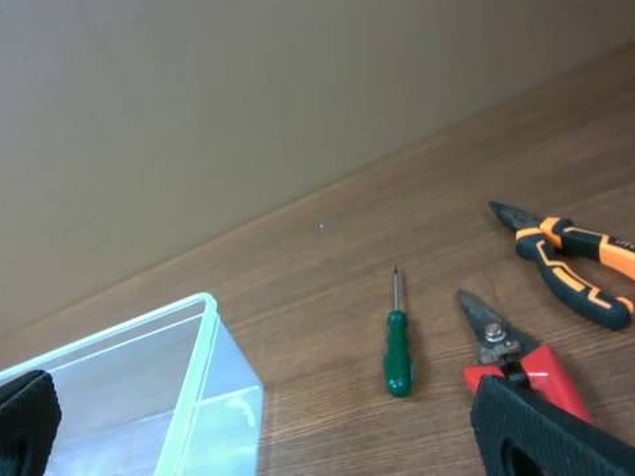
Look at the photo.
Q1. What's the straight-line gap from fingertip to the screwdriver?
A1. 21.6 centimeters in a straight line.

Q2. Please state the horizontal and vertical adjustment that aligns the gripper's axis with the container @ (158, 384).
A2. Shift 9.7 centimeters left and 20.2 centimeters down.

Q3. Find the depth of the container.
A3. 37.5 centimeters or so.

